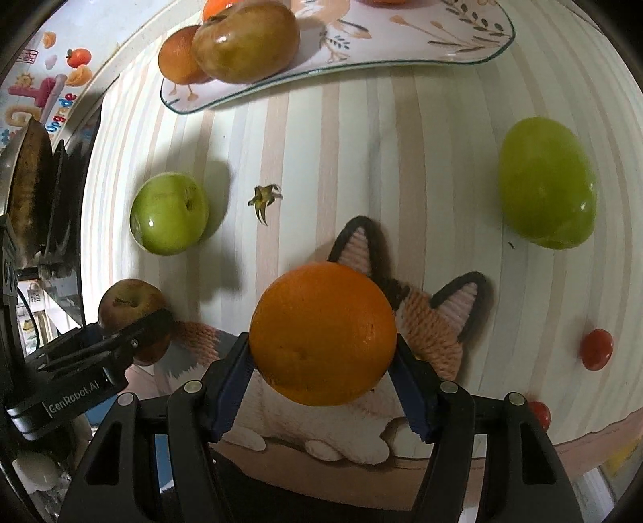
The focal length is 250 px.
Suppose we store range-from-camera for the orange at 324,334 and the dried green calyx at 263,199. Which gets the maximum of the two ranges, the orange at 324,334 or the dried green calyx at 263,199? The dried green calyx
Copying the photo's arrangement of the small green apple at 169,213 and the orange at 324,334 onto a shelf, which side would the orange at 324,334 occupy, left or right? Right
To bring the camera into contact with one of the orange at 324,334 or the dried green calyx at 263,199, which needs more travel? The dried green calyx
